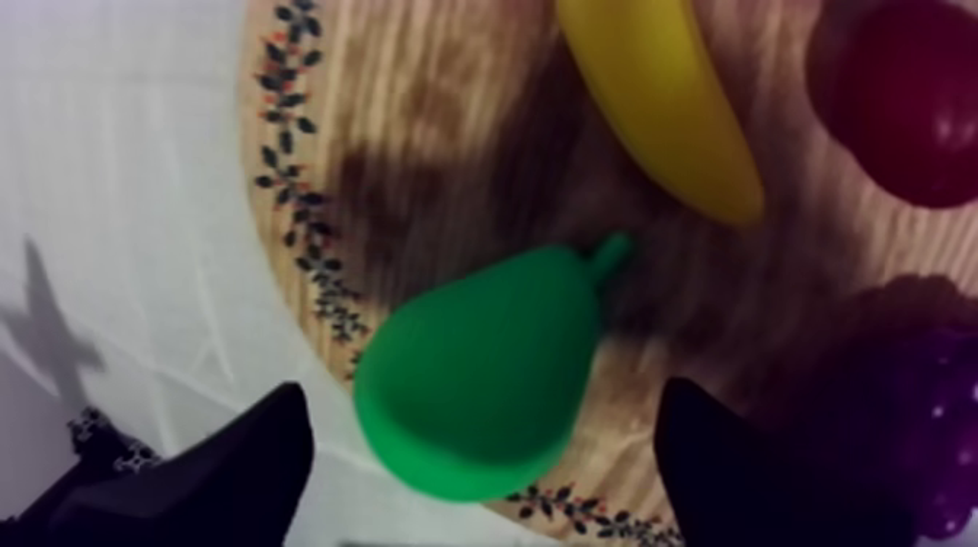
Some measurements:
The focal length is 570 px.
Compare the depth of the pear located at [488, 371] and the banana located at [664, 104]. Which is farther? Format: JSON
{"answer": "pear"}
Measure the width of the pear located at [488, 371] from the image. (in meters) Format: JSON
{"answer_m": 0.059}
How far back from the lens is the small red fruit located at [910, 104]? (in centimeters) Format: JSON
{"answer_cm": 9.0}
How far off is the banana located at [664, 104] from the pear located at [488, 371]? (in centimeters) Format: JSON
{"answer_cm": 7.6}
